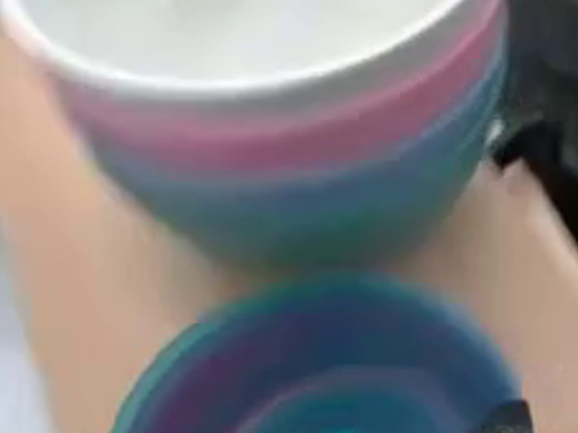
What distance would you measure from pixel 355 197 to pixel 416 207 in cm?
2.7

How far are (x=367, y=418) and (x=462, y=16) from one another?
0.427 ft

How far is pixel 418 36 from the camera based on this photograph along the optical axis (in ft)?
0.732

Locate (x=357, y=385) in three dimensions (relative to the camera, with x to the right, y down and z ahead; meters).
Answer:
(0.023, 0.056, 0.271)

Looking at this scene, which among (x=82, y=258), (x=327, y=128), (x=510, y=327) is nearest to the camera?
(x=327, y=128)

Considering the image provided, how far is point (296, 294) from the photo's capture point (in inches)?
10.27

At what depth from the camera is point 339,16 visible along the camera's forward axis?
0.302 m

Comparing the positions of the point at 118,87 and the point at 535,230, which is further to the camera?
the point at 535,230

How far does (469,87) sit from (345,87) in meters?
0.047

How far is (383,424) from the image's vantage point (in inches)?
10.51

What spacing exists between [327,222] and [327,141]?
0.101ft

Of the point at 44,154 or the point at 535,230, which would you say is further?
the point at 44,154

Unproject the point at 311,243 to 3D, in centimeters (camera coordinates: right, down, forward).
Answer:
(0.8, 0.9, 26.6)

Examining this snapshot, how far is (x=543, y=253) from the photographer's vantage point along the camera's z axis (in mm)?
314

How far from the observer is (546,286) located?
0.997 ft

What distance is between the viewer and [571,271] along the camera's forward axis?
0.309 meters

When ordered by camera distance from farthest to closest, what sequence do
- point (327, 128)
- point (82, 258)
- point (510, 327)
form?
point (82, 258)
point (510, 327)
point (327, 128)

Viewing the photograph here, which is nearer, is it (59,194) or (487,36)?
(487,36)

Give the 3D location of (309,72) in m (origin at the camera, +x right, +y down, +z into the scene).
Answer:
(0.006, -0.037, 0.223)

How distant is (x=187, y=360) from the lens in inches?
10.08

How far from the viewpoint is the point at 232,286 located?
1.100ft

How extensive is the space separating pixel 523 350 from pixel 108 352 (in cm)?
15.6

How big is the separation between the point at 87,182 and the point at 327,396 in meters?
0.165
